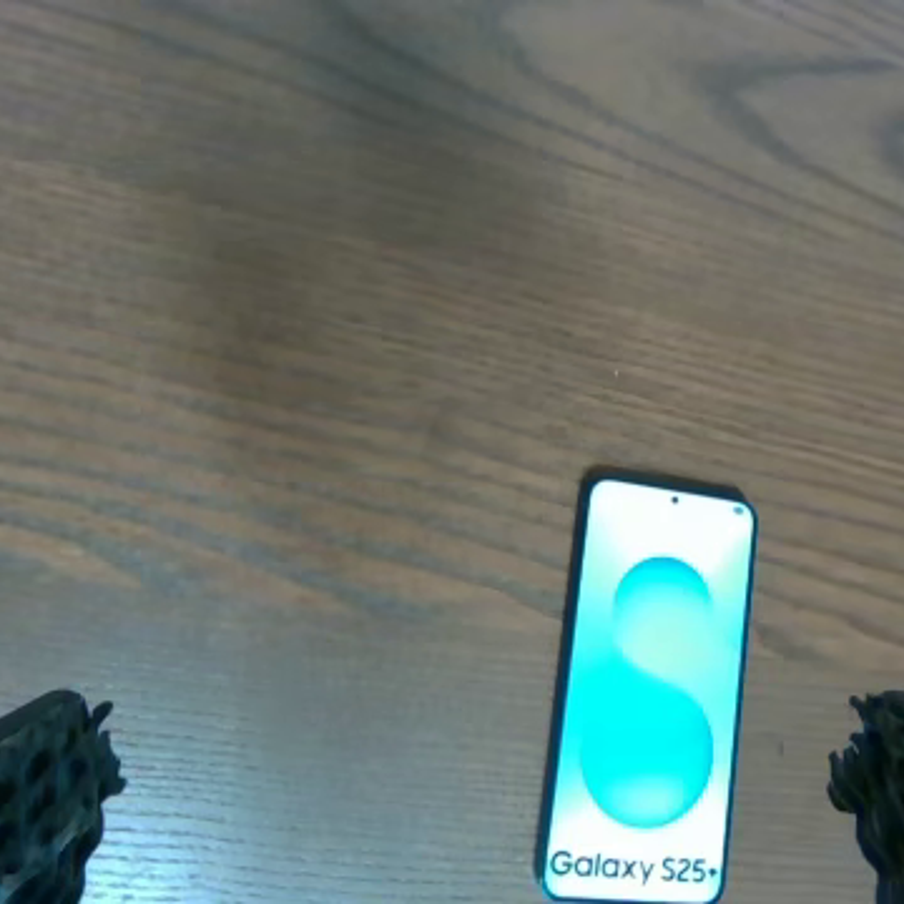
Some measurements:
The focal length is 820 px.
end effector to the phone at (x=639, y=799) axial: 145 mm
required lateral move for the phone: right
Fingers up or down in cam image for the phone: down
